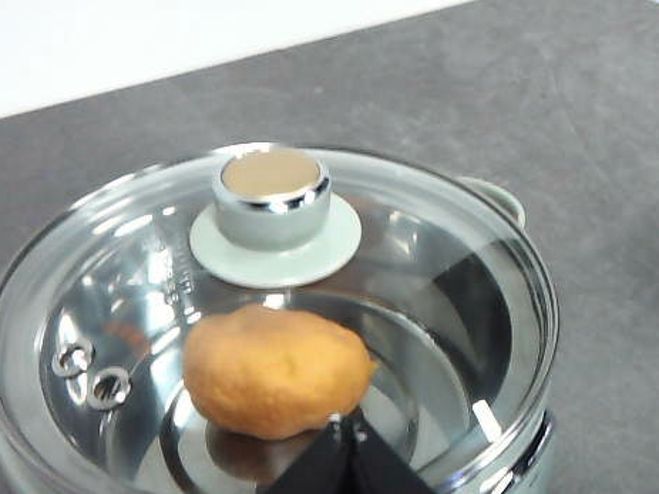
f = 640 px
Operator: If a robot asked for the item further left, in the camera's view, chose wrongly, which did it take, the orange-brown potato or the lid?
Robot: the lid
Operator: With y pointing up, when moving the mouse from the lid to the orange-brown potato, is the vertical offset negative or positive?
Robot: negative
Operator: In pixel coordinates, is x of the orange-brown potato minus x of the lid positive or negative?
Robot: negative
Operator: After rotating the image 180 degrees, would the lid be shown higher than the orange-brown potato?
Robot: no
